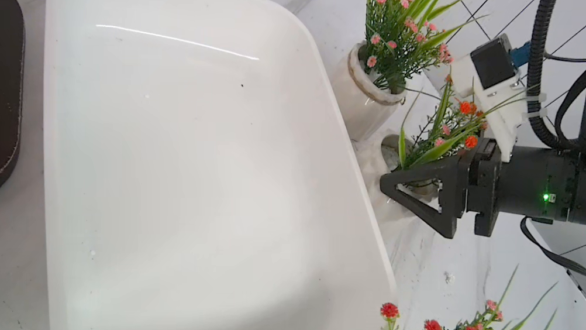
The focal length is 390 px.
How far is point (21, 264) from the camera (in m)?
0.268
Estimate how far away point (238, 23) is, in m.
0.434
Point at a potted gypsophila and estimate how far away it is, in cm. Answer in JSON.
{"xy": [402, 47], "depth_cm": 44.6}
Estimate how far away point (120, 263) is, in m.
0.299
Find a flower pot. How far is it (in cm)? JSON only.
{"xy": [366, 106], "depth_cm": 46.3}
